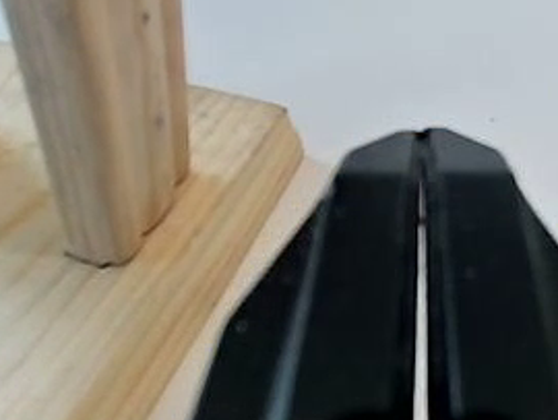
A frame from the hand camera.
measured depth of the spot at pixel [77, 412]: 16.0 cm
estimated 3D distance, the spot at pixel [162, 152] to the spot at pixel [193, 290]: 3.9 cm
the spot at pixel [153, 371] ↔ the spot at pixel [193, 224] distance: 3.8 cm
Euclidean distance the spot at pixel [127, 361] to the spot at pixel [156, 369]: 1.1 cm
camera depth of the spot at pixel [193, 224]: 18.5 cm
